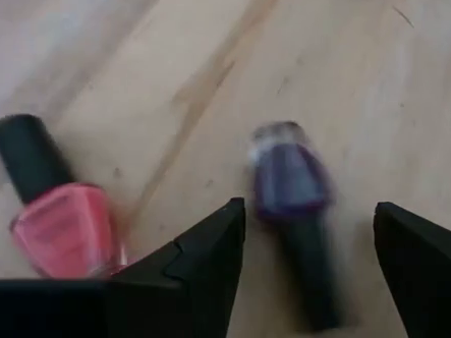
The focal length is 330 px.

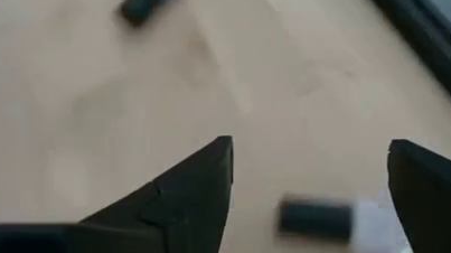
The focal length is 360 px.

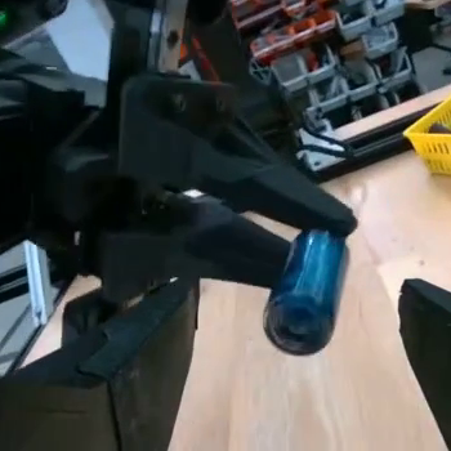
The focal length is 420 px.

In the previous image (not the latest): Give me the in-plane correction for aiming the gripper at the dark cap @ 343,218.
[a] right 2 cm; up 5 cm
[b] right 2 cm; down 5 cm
b
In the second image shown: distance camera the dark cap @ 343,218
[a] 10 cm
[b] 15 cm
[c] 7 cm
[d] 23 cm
b
